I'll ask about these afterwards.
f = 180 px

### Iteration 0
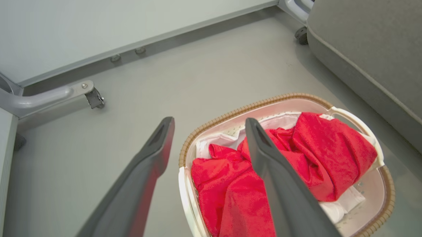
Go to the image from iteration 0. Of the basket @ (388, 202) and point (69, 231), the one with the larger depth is point (69, 231).

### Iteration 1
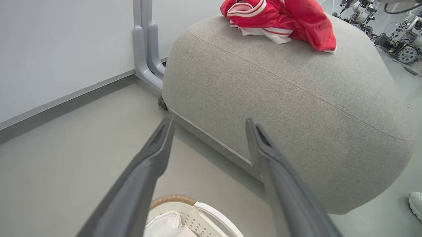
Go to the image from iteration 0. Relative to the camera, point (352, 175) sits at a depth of 10in.

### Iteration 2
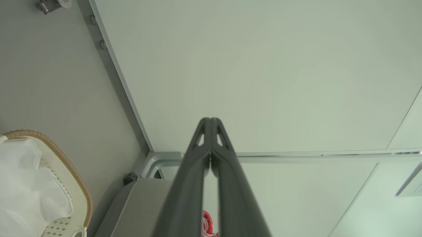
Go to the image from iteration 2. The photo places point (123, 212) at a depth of 25in.
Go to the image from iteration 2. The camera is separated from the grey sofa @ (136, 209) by 25in.
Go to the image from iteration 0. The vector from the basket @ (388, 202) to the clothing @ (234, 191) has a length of 8in.
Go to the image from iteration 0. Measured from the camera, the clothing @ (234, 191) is 10in away.
